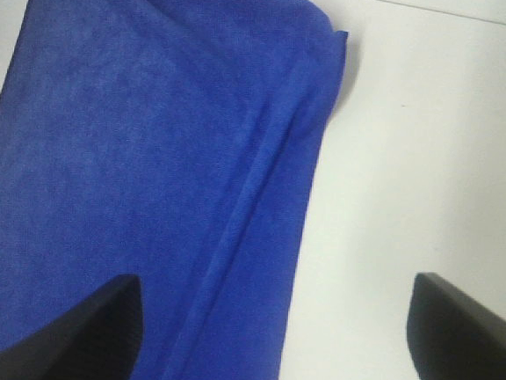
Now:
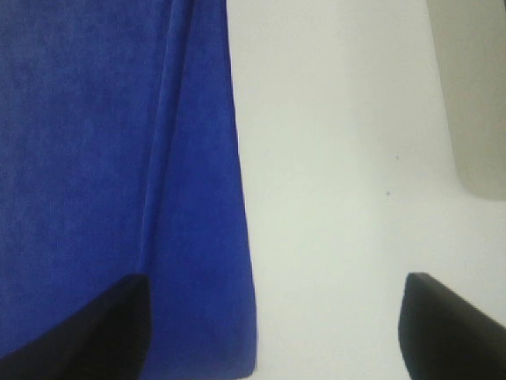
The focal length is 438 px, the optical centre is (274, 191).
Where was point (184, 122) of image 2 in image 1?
[232, 297]
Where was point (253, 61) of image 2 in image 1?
[330, 247]
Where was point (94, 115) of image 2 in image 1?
[131, 255]
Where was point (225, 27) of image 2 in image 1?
[307, 197]
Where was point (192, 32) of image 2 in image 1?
[268, 192]
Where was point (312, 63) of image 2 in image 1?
[399, 273]
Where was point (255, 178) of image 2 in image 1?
out of view
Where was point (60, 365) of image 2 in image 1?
on the gripper
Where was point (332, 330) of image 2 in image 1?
out of view
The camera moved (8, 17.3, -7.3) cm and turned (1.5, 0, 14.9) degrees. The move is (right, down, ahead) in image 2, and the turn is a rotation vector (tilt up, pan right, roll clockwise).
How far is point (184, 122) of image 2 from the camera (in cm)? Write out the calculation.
Match in image 1: (232, 297)
Lens distortion: small
Corrected for the turn = (232, 297) rotated by (-1.5, 0, -14.9) degrees = (262, 316)
Disparity in y = 316 − 122 = 194 px
Pixels from centre = 316 − 191 = 125 px
Depth = (focal length × move down − pixels from centre × move ahead) / disparity = (438 × 17.3 − 125 × (-7.3)) / 194 = (7577.4 − (-912.5)) / 194 = 8489.9 / 194 = 43.8 cm
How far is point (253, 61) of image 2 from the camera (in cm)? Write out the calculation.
Match in image 1: (330, 247)
Lens distortion: small
Corrected for the turn = (330, 247) rotated by (-1.5, 0, -14.9) degrees = (344, 242)
Disparity in y = 242 − 61 = 181 px
Pixels from centre = 242 − 191 = 51 px
Depth = (focal length × move down − pixels from centre × move ahead) / disparity = (438 × 17.3 − 51 × (-7.3)) / 181 = (7577.4 − (-372.3)) / 181 = 7949.7 / 181 = 43.9 cm
